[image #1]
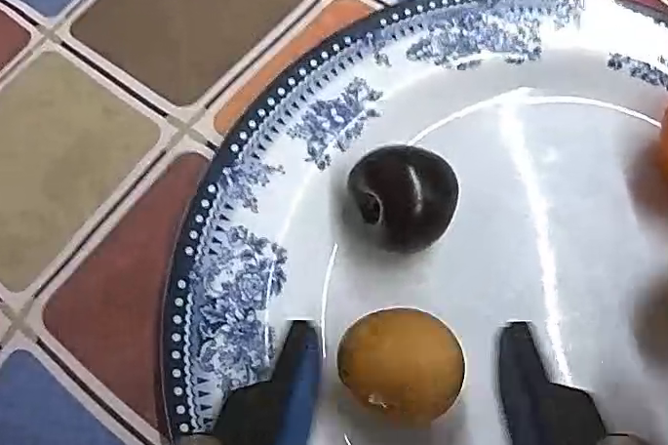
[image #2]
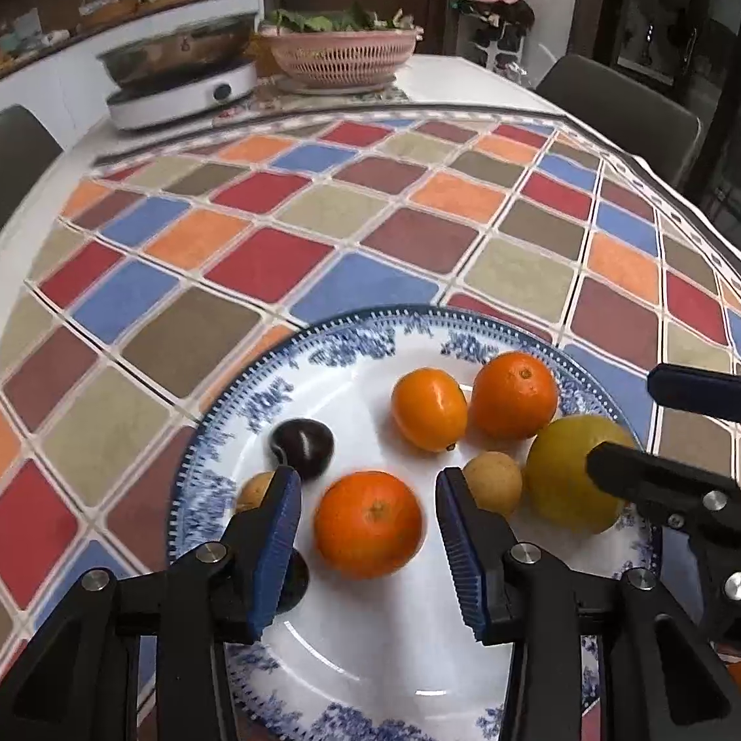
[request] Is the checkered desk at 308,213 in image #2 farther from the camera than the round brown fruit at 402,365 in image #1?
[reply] Yes.
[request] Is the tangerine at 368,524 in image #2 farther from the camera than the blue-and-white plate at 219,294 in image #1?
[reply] No.
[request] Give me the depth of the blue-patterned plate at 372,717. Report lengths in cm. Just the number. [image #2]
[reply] 10.6
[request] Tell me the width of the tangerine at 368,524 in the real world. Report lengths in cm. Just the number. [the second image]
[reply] 3.6
